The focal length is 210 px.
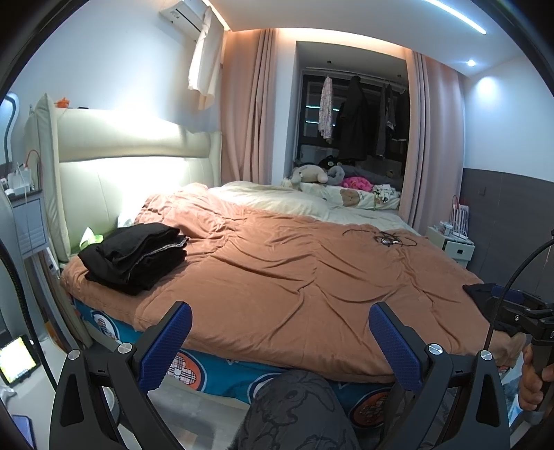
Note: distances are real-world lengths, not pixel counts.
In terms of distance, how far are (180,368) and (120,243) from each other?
1.166 ft

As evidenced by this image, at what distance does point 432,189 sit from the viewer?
5.263ft

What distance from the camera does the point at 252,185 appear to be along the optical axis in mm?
1766

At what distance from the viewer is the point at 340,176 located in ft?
6.559

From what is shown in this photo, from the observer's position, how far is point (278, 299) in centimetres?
53.4

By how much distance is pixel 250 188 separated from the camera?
1.717 m

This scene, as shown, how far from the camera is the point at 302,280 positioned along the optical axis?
0.641 metres

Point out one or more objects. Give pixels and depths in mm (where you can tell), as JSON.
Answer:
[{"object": "orange quilt", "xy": [294, 277], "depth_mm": 650}, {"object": "lit phone", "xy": [17, 360]}]

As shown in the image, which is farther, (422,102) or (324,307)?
(422,102)

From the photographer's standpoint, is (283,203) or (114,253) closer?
(114,253)

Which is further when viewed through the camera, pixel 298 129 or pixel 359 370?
pixel 298 129

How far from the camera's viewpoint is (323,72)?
6.756 feet

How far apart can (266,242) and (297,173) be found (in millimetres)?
1300

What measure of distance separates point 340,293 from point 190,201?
0.838 metres

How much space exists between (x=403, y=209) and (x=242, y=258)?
5.560 ft

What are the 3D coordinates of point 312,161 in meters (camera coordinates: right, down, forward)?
(0.439, -0.996, 2.589)

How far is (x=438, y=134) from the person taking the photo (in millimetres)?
1396

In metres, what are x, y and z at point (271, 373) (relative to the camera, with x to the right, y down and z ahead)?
(-0.015, 0.284, 0.384)
